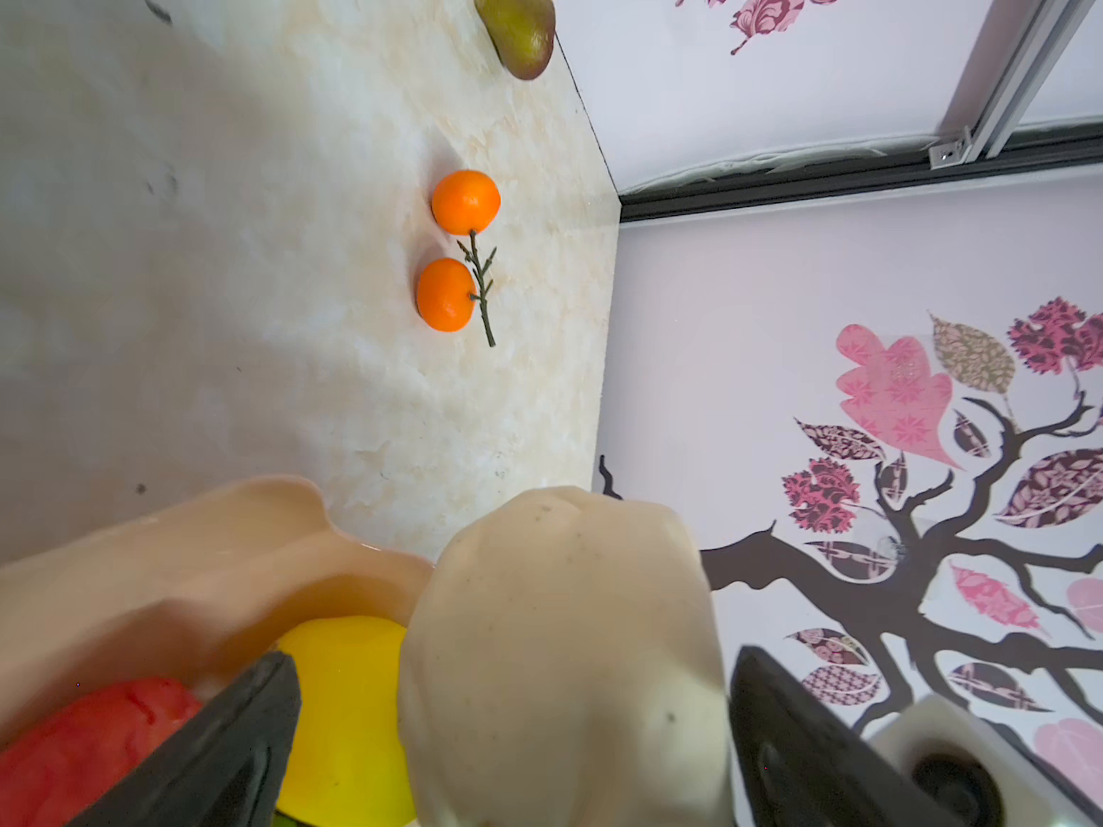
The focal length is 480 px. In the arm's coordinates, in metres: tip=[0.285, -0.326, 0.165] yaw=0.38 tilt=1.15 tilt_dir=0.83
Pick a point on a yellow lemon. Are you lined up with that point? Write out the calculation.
Yellow lemon: at (346, 788)
Spot straight below the gripper: (505, 683)
Gap right in the picture ≈ 0.026 m (as if seen from straight overhead; perspective puts the point's pixel left of the landing spot)
Gap up in the picture ≈ -0.064 m
Picture right, in the arm's axes = (cos(yaw), sin(yaw)) = (cos(0.38), sin(0.38)) = (0.929, 0.371)
Picture up, in the arm's axes = (-sin(yaw), cos(yaw)) = (-0.371, 0.929)
Move = gap right × picture right + gap up × picture up = 0.026 × (0.929, 0.371) + (-0.064) × (-0.371, 0.929) = (0.048, -0.050) m
New position = tip + move = (0.285, -0.326) + (0.048, -0.050) = (0.333, -0.376) m
Length of the move = √(0.048² + (-0.050)²) = 0.069 m
Lined up (within 0.02 m)? 0.069 ≥ 0.02, so no
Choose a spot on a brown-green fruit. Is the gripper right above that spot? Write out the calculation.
Brown-green fruit: at (517, 37)
Spot straight below the gripper: (505, 683)
Gap right in the picture ≈ 0.250 m
Gap up in the picture ≈ 0.290 m
Picture right, in the arm's axes = (cos(yaw), sin(yaw)) = (cos(0.38), sin(0.38)) = (0.929, 0.371)
Picture up, in the arm's axes = (-sin(yaw), cos(yaw)) = (-0.371, 0.929)
Move = gap right × picture right + gap up × picture up = 0.250 × (0.929, 0.371) + 0.290 × (-0.371, 0.929) = (0.125, 0.362) m
New position = tip + move = (0.285, -0.326) + (0.125, 0.362) = (0.410, 0.036) m
Length of the move = √(0.125² + 0.362²) = 0.383 m
Lined up (within 0.02 m)? 0.383 ≥ 0.02, so no
